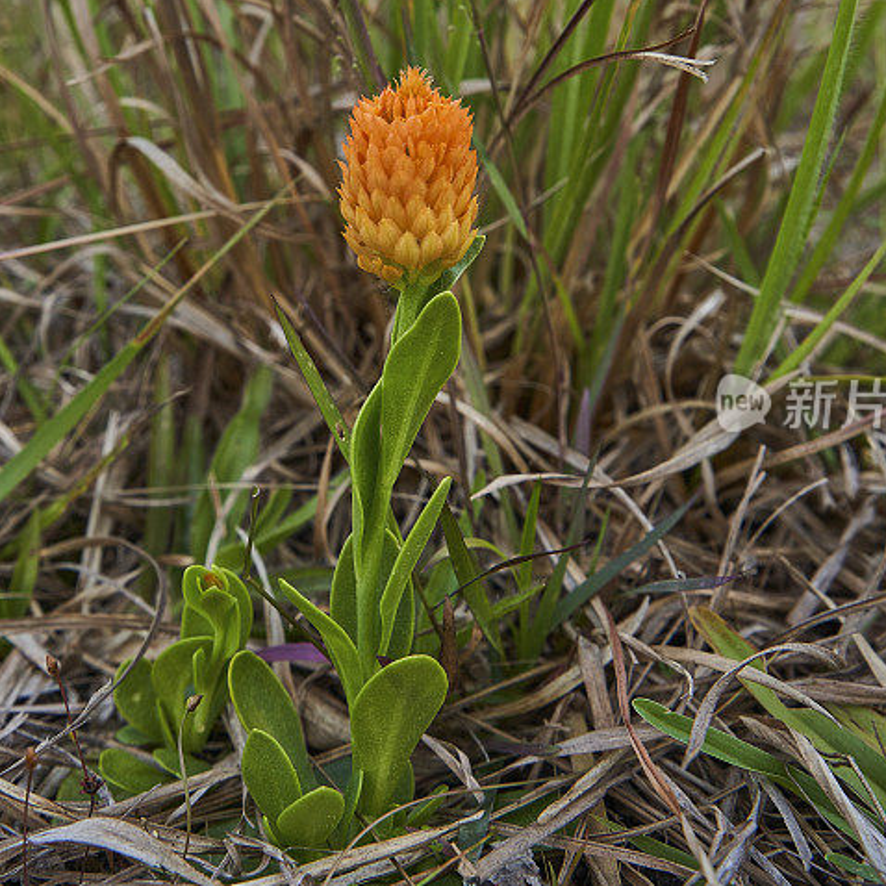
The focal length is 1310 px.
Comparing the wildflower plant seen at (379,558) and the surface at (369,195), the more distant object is the wildflower plant seen at (379,558).
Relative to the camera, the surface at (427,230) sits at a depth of 0.182 m.
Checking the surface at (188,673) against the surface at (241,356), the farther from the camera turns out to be the surface at (241,356).
